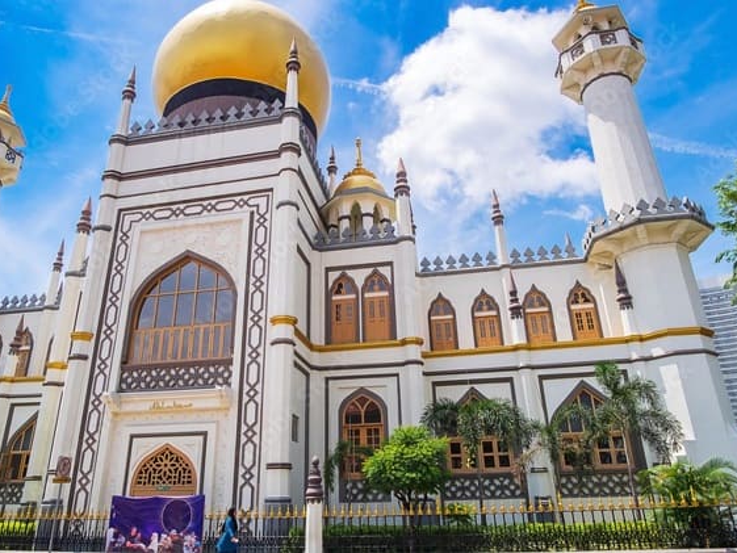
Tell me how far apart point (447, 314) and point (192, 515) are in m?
8.35

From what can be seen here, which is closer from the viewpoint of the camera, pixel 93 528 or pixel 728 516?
pixel 728 516

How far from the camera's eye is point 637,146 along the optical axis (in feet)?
49.2

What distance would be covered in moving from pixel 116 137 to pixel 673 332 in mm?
15421

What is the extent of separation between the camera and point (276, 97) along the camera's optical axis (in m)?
16.9

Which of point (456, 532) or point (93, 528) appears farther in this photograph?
point (93, 528)

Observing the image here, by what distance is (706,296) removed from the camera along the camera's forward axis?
66700 mm

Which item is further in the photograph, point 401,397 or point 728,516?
point 401,397

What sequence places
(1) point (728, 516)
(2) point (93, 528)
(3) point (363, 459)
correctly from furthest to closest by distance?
(3) point (363, 459)
(2) point (93, 528)
(1) point (728, 516)

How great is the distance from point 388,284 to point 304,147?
4582 mm

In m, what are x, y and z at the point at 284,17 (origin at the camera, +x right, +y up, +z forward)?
(-2.71, 8.30, 17.39)

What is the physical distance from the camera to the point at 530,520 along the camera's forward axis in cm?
1210

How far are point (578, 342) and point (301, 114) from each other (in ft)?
33.0

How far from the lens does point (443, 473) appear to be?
10.7m

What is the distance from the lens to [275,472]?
435 inches

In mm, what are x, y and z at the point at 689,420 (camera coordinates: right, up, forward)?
(6994, -3157, 11965)

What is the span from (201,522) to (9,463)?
9.20 m

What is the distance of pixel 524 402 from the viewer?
44.8 feet

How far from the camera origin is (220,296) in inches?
526

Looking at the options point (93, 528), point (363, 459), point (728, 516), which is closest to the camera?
point (728, 516)

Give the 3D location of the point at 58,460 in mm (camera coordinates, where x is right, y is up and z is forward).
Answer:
(-6568, -3894, 11410)

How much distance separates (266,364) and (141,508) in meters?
3.68

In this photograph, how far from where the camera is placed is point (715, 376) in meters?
12.3
